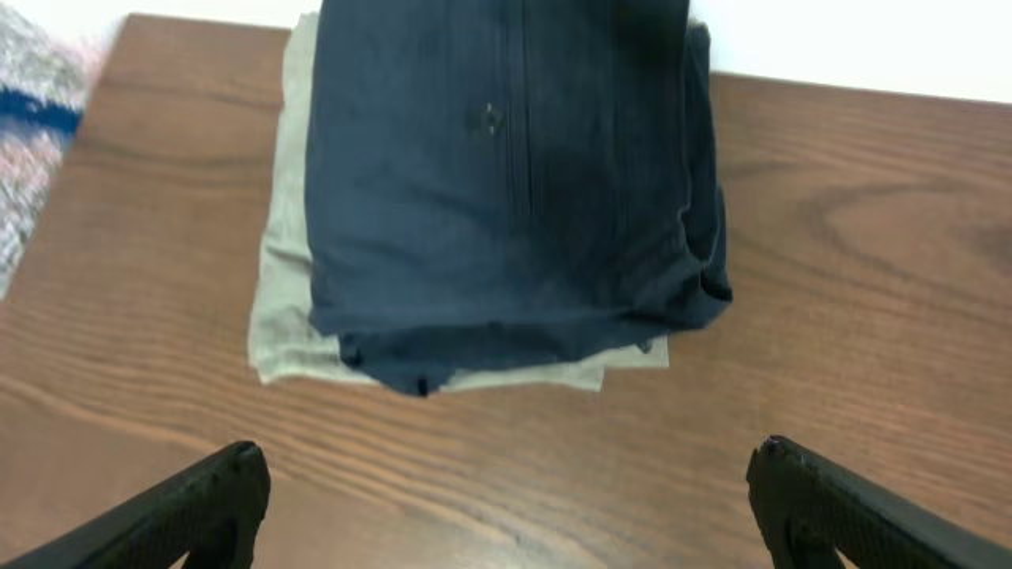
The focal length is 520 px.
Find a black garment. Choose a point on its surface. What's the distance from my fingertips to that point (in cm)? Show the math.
Where the fingertips would meet: at (504, 467), depth: about 9.5 cm
Black garment: at (514, 199), depth: about 29.5 cm
Forward = object depth - fingertip depth = 29.5 - 9.5 = 20.0 cm
Right of the fingertips: about 0.4 cm
Down from the fingertips: about -8.3 cm
Straight-line distance = sqrt(forward^2 + right^2 + down^2) = sqrt(20.0^2 + 0.4^2 + (-8.3)^2) = 21.7 cm
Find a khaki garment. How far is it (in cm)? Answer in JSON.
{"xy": [293, 353], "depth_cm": 33.6}
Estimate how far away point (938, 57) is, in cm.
31.9
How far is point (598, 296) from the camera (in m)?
0.281
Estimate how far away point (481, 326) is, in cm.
29.5
